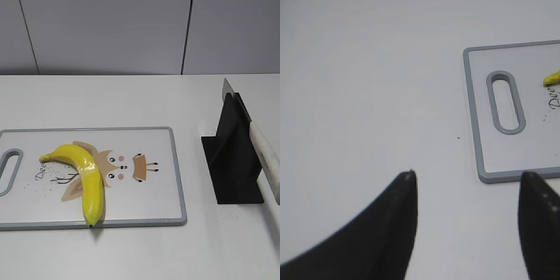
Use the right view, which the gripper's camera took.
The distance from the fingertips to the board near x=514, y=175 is 10 inches.
